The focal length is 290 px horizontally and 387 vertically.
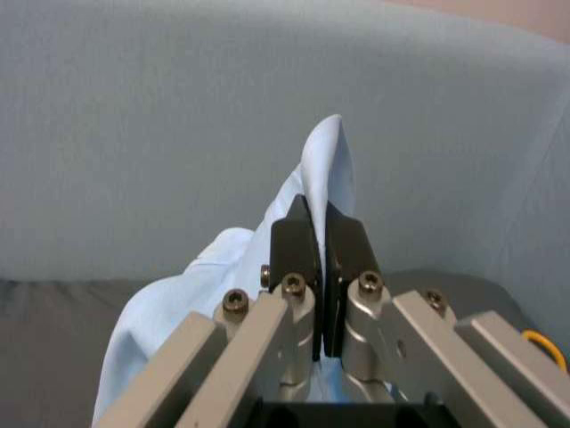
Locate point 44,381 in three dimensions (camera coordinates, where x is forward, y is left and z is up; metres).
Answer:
(0.354, 0.294, -0.154)

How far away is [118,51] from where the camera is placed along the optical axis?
0.390 meters

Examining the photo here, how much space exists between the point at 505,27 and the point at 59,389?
0.808 meters

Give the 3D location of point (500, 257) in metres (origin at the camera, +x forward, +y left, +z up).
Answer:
(0.627, -0.473, -0.070)

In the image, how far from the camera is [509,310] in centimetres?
56.5

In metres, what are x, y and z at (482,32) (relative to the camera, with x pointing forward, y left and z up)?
(0.493, -0.341, 0.234)

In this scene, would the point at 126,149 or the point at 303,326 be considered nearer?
the point at 303,326

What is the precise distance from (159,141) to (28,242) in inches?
9.61

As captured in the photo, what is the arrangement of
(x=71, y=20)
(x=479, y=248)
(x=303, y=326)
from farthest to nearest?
(x=479, y=248) → (x=71, y=20) → (x=303, y=326)

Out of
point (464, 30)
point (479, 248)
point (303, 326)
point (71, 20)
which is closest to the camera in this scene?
point (303, 326)

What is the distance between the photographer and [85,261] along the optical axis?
1.575 ft

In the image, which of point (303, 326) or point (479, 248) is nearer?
point (303, 326)

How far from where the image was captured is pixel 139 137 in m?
0.432

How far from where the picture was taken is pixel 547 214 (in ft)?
1.772

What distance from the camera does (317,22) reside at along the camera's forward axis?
426 millimetres

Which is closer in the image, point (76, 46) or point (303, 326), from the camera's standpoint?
point (303, 326)

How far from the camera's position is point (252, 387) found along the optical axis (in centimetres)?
6.3

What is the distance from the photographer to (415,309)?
7.6 cm

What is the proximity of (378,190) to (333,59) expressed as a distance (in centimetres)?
20.2

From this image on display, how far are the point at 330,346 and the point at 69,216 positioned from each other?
49.7 centimetres

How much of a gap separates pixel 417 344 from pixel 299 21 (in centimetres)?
42.2

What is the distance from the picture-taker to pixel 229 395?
5.9cm

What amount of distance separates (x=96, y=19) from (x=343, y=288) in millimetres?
436
